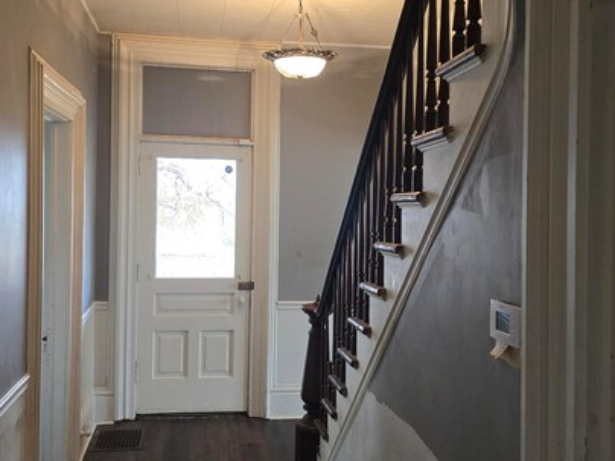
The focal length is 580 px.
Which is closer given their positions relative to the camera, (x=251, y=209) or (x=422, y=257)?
(x=422, y=257)

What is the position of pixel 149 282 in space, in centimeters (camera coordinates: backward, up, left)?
(-392, -35, 108)

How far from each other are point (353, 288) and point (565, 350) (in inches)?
58.0

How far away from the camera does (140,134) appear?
3.80 m

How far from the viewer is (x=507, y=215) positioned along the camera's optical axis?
1.25m

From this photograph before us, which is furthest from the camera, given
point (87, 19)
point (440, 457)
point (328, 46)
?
point (328, 46)

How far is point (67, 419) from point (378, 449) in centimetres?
177

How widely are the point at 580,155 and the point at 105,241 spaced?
3306mm

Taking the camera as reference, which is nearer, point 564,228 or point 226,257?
point 564,228

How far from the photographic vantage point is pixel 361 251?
7.89ft

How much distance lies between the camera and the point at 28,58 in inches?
83.0

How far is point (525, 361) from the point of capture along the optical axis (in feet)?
3.74

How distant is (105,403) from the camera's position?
3842 millimetres

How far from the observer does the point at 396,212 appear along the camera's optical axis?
1.98 metres

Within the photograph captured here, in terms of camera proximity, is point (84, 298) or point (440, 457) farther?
point (84, 298)

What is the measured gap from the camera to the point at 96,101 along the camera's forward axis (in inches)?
145

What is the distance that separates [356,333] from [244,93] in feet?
7.12

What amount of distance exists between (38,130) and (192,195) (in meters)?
1.76

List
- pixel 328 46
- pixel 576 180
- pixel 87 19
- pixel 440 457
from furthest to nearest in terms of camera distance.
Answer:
pixel 328 46
pixel 87 19
pixel 440 457
pixel 576 180

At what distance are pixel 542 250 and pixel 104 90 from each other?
329 centimetres

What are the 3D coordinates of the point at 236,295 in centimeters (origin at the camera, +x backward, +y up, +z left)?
(-404, -45, 50)

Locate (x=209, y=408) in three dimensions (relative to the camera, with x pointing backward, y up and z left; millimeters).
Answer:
(-4065, -1240, 691)

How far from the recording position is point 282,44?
388cm
